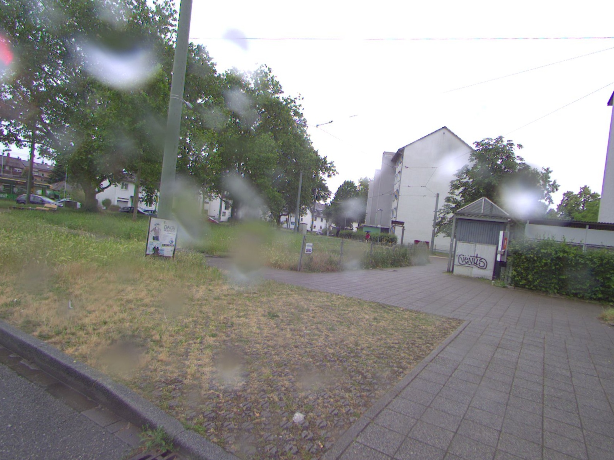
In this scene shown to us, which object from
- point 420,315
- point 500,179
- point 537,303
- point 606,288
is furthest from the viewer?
point 500,179

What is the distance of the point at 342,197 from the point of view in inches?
2969

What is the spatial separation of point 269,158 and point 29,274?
2834 centimetres

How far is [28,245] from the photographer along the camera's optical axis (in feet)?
24.7

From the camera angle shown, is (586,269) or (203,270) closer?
(203,270)

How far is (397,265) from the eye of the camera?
58.9 ft

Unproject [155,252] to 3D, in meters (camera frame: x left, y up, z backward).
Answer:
(3.60, -0.53, -9.28)

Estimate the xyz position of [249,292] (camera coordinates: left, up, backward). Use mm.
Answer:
(1141, -1200, -7565)

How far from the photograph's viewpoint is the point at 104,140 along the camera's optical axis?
2423 cm

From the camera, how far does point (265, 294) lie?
7.55m

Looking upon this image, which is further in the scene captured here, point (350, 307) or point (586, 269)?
point (586, 269)

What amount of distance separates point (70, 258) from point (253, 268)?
5.16m

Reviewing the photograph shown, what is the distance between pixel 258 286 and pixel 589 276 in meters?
9.94

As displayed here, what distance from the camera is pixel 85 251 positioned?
7.89 m

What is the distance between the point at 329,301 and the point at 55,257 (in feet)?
17.6

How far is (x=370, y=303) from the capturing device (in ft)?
25.3

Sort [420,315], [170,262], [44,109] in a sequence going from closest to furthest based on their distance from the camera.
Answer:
1. [420,315]
2. [170,262]
3. [44,109]

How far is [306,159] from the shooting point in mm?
43587

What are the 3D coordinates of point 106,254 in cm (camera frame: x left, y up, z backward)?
(457, -55, -891)

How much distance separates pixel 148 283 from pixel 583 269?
12.0m

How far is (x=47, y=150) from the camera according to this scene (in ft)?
116

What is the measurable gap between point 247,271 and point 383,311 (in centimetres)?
470

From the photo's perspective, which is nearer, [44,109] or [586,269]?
[586,269]
